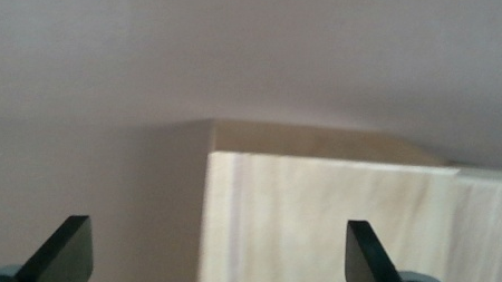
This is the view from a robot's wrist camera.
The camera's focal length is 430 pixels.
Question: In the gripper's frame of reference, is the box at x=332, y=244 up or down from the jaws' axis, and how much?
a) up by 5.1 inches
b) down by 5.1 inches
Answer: b

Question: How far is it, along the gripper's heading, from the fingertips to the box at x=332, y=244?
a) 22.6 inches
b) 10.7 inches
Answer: b

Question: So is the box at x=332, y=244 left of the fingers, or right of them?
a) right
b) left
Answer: a

